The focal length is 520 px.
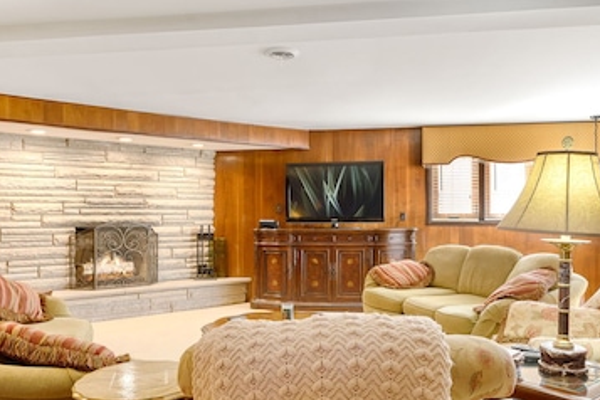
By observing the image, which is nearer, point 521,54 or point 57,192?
point 521,54

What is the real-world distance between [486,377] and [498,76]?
3.28 metres

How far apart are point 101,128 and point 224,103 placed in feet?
4.10

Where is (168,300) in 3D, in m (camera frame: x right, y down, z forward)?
(-1.59, 1.21, 6.19)

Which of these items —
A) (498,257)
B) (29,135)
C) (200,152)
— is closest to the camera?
(498,257)

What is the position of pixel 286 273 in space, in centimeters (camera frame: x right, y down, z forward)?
(-17, 90, 629)

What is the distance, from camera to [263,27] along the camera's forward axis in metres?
2.69

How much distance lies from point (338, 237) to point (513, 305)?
3132 millimetres

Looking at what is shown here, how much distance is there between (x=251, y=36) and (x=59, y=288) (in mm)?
4274

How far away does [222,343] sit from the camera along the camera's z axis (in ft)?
4.05

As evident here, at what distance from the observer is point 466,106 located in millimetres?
5161

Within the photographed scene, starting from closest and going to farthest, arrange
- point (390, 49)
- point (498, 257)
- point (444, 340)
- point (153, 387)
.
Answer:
point (444, 340) < point (153, 387) < point (390, 49) < point (498, 257)

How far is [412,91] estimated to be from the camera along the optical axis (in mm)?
4536

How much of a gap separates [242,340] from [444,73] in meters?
3.24

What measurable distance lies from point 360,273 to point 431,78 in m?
2.74

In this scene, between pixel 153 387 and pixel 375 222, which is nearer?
pixel 153 387

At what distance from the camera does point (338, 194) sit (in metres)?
6.52

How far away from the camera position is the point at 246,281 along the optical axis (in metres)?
6.71

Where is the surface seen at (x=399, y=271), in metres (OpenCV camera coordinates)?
(0.93, 0.67, 4.84)

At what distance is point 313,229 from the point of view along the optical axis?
622 cm

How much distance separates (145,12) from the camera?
8.79 ft

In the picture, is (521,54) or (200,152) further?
(200,152)

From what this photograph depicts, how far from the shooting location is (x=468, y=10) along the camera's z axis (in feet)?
8.20
